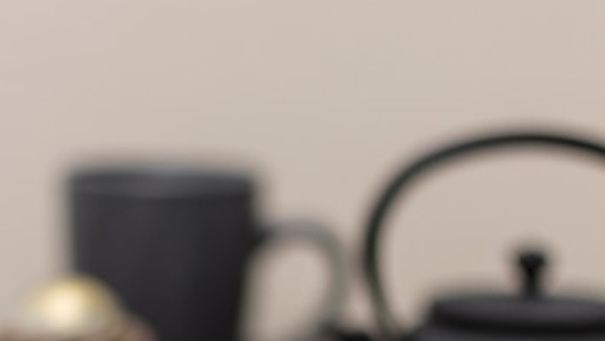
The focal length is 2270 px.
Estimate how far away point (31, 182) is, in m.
0.868
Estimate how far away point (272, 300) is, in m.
0.914
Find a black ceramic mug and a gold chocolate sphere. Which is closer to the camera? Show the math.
Black ceramic mug: at (187, 262), depth ≈ 71.8 cm
Gold chocolate sphere: at (68, 307), depth ≈ 61.9 cm
Comparison: 61.9 < 71.8
Answer: gold chocolate sphere
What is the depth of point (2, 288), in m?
0.882
